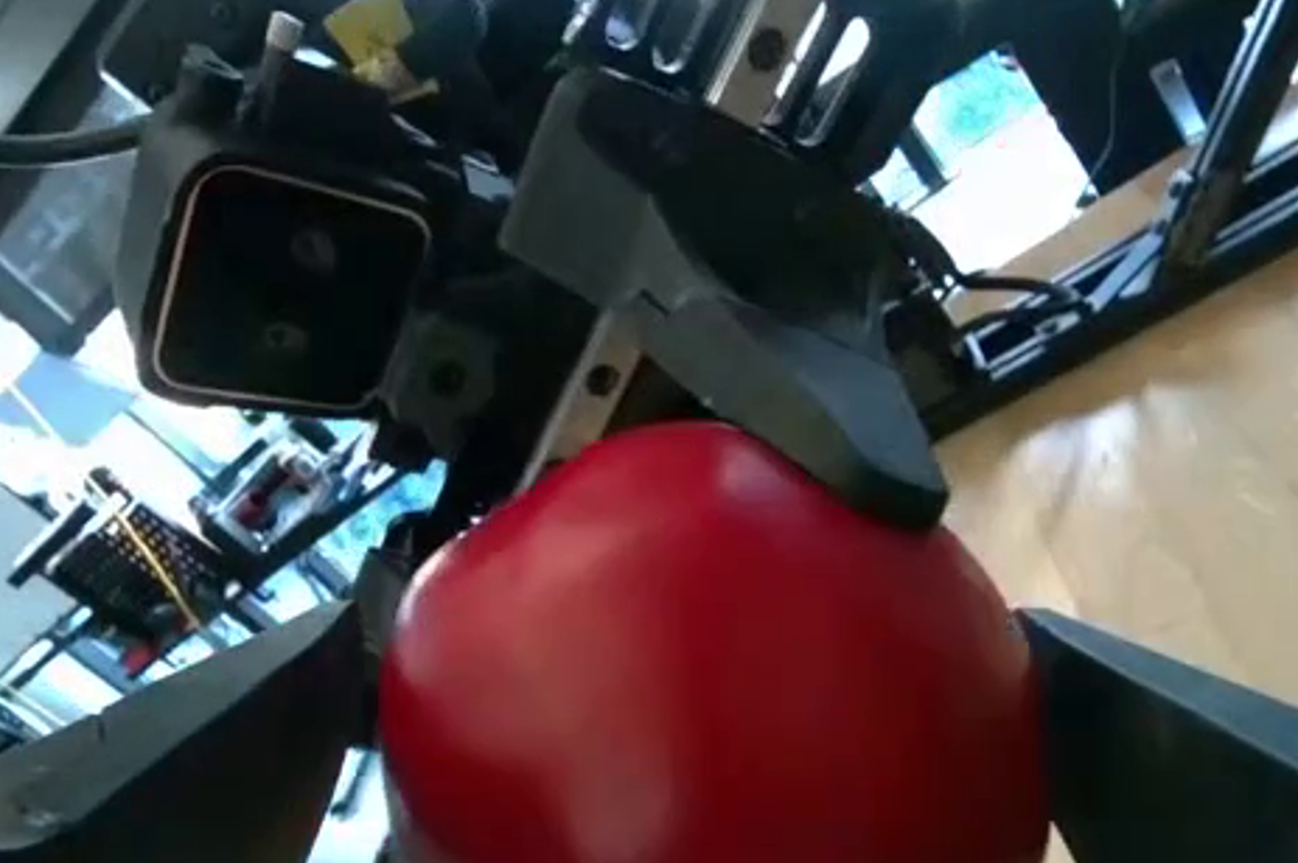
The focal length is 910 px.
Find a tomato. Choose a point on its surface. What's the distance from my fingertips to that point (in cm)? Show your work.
Where the fingertips would meet: at (695, 641), depth ≈ 11.0 cm
Tomato: at (707, 724), depth ≈ 8.1 cm
Forward = object depth − fingertip depth = 8.1 − 11.0 = -2.9 cm
Right of the fingertips ≈ -0.1 cm
Down from the fingertips ≈ 0.3 cm
Total distance = √(forward² + right² + down²) = √((-2.9)² + (-0.1)² + 0.3²) = 2.9 cm
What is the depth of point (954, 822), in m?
0.08
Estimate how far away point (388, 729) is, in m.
0.10
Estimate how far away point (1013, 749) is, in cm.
8.8
